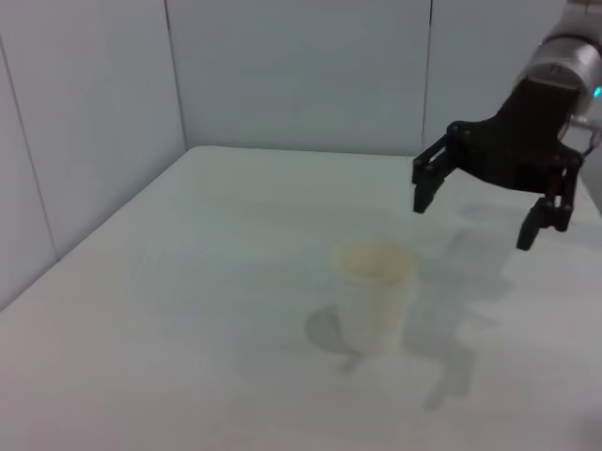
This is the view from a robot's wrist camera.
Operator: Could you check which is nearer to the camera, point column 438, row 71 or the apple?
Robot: I don't see the apple anywhere in the frame.
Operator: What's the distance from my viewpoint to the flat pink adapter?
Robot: This image doesn't seem to have a flat pink adapter in it.
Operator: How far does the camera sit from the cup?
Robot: 43.2 cm
